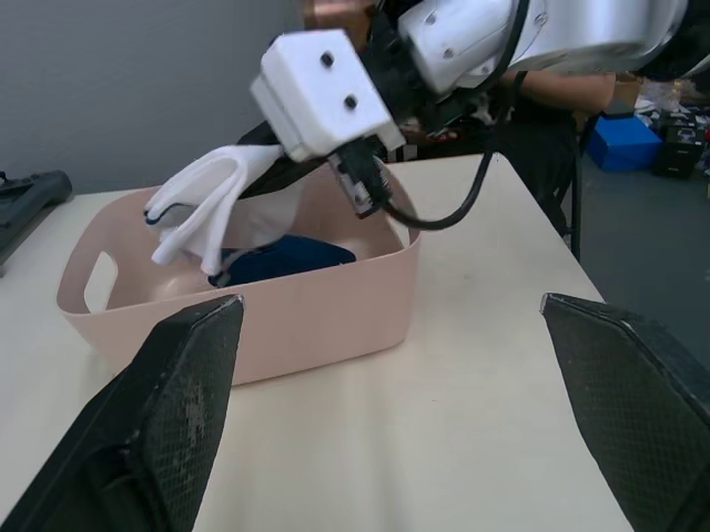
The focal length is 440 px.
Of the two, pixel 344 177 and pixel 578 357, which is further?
pixel 344 177

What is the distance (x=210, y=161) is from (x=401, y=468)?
0.20 metres

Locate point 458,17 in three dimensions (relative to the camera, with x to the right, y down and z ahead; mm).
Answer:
(49, -116, 206)

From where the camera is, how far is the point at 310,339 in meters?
0.30

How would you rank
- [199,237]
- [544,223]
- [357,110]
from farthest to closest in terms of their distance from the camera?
[544,223] > [199,237] > [357,110]

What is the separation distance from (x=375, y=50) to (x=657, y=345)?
0.626ft

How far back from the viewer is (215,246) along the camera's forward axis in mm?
238

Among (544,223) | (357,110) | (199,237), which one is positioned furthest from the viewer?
(544,223)

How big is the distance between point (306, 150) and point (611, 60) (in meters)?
0.18

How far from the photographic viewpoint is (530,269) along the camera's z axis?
15.10 inches

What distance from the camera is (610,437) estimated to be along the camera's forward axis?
7.7cm

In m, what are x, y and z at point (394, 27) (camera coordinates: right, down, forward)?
(0.020, -0.120, 0.221)

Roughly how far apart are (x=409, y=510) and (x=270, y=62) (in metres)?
0.23

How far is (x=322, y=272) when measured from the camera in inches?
9.84

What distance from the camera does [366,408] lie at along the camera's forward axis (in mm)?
292

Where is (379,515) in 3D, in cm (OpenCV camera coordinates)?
(1.3, 13.8, 23.9)

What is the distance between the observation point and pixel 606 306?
83 millimetres

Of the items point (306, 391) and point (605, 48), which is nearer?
point (605, 48)

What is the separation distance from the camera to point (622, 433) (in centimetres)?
7.3

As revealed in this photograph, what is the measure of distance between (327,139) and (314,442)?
19.1 centimetres

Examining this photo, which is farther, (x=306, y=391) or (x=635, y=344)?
(x=306, y=391)

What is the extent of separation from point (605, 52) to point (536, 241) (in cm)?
21.5

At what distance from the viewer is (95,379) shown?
33.5 cm
